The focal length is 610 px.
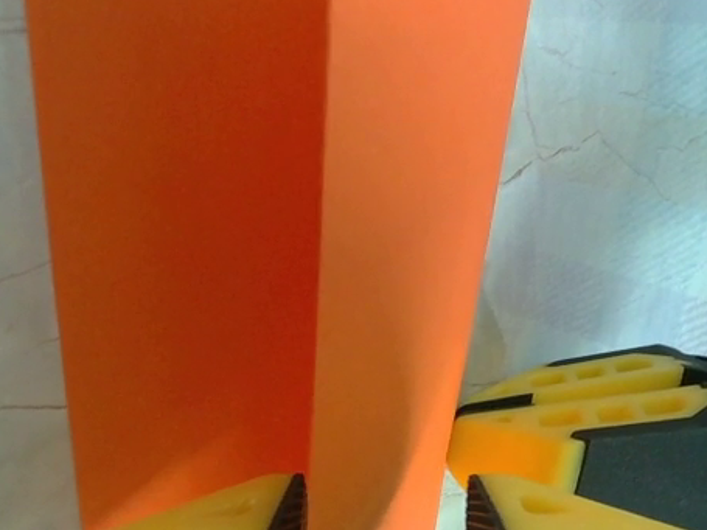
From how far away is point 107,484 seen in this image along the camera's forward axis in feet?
0.293

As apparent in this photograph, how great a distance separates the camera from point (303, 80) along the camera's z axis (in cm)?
6.4

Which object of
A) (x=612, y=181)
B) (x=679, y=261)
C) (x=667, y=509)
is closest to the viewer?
(x=667, y=509)

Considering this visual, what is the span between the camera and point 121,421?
0.085 metres

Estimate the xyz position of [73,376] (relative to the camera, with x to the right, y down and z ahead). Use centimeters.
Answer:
(-3.8, 1.5, 8.4)

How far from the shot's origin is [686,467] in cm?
12.4

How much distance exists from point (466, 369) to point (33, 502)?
110mm

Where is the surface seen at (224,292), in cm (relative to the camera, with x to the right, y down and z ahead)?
(-1.6, 0.3, 7.5)

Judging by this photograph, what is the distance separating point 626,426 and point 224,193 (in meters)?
0.105

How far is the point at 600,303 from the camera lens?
227 mm

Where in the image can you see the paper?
[282,179]

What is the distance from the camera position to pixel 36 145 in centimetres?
7.4

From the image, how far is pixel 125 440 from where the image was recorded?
0.086m

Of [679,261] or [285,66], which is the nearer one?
[285,66]

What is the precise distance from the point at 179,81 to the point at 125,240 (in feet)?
0.068

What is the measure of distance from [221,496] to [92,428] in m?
0.022

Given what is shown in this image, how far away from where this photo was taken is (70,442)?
8.8 centimetres

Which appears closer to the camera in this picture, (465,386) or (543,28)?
(543,28)
